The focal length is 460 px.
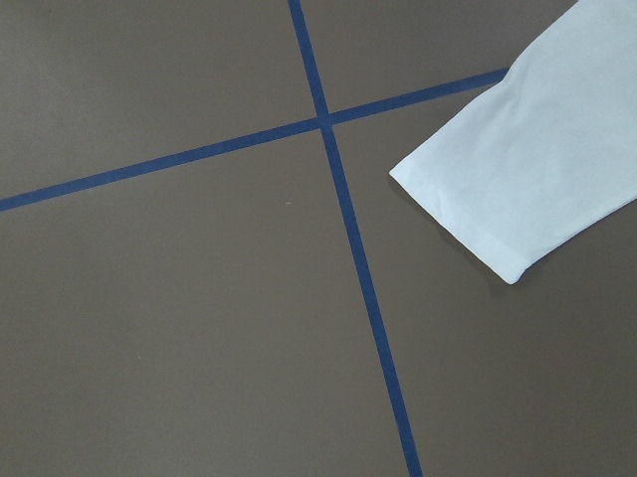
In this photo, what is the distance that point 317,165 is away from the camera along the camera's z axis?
38.2cm

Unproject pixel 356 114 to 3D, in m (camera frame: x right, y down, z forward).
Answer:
(0.031, -0.105, 0.383)

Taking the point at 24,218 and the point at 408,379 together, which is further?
the point at 24,218

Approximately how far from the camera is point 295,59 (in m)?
0.389

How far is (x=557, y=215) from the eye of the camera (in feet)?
1.207

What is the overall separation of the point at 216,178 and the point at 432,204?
0.178 meters

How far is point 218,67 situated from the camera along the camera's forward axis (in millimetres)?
392

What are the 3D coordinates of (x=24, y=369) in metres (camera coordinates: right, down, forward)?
(-0.244, 0.106, 0.382)

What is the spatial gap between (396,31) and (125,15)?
9.16 inches

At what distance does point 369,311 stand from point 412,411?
8.5 centimetres

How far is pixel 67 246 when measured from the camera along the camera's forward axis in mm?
387

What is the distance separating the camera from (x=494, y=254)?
0.367m

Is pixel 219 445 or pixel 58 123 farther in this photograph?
pixel 58 123

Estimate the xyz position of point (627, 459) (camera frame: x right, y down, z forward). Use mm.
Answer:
(237, 168, 353)

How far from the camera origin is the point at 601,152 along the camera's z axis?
1.213 feet

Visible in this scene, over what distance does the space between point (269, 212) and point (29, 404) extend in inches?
9.98

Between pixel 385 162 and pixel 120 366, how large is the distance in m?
0.273

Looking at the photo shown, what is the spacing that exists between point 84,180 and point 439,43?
0.319 meters

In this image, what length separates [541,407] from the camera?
359 mm

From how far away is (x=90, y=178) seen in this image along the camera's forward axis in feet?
1.283
